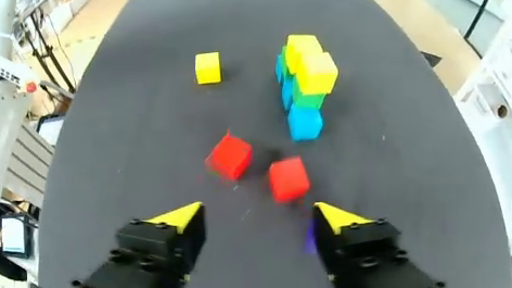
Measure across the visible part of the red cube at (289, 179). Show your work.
Real span ≈ 3.3 cm
Opposite edges: (271, 185), (306, 174)
Apparent span = √((306 − 271)² + (185 − 174)²) = 37 px
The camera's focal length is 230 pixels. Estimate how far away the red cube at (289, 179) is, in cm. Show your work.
Depth = focal length × real span / apparent span = 230 × 3.3 / 37 = 20.5 cm
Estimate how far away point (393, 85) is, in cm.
32.6
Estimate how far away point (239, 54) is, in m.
0.339
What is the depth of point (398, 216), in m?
0.208
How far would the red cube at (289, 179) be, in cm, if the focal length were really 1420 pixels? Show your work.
Depth = focal length × real span / apparent span = 1420 × 3.3 / 37 = 126.6 cm
